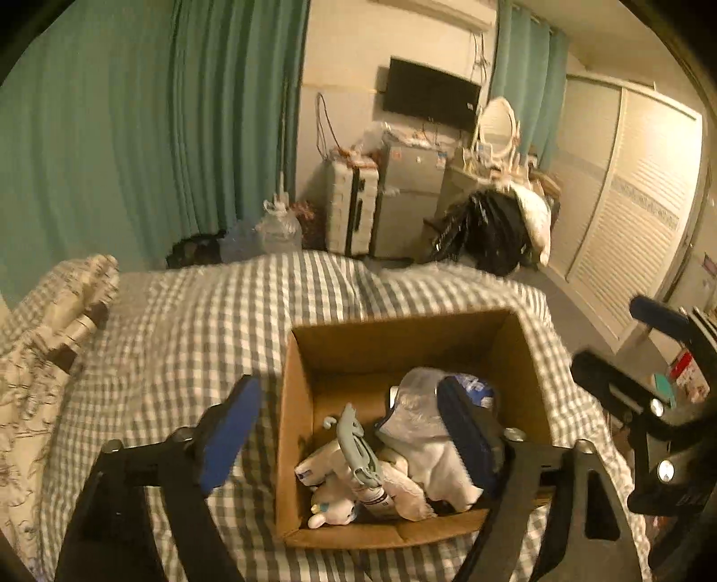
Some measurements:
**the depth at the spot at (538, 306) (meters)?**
About 0.475 meters

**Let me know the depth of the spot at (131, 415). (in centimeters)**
About 23.1 centimeters

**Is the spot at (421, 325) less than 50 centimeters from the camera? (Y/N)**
Y

